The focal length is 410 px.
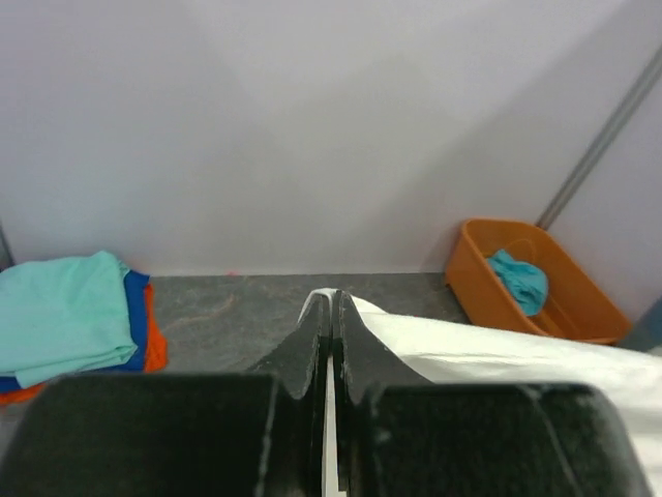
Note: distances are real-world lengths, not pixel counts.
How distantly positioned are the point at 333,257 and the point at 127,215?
1.454 ft

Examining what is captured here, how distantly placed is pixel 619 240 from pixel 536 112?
0.350 metres

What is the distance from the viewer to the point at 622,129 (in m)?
0.894

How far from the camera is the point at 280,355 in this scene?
0.285 ft

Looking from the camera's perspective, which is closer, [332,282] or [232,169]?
[232,169]

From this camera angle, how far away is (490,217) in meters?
1.023

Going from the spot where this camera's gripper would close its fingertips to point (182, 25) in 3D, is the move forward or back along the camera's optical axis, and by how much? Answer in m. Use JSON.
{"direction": "forward", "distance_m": 0.412}

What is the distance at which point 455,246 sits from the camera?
106.2cm

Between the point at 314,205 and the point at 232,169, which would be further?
the point at 314,205

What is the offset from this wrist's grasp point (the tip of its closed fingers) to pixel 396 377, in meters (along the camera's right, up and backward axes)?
(0.013, -0.005, 0.075)

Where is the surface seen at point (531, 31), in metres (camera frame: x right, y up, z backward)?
(0.344, 0.388, -0.710)

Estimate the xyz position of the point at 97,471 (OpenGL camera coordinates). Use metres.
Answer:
(-0.018, -0.016, -0.030)

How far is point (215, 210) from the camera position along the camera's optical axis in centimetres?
78.3

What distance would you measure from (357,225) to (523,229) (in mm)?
472

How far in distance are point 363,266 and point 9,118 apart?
729mm

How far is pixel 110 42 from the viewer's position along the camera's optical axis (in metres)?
0.553

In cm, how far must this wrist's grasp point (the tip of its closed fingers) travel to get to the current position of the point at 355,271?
86.9

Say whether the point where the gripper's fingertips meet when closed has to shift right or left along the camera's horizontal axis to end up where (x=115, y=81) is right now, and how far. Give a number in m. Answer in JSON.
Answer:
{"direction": "left", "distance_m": 0.322}

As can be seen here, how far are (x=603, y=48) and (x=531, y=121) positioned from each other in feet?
0.577

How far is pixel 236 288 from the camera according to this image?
86.4 cm

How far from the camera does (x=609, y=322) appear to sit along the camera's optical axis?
0.884 meters

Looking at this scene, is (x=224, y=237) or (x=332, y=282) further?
(x=332, y=282)

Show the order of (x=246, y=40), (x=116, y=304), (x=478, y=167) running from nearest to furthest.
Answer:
(x=246, y=40) → (x=116, y=304) → (x=478, y=167)

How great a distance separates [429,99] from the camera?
74.8cm

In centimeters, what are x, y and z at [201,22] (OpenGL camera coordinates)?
(-19.1, 32.2, -56.6)

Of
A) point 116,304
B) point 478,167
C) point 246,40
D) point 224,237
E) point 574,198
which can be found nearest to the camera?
point 246,40

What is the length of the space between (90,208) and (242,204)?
0.264 metres
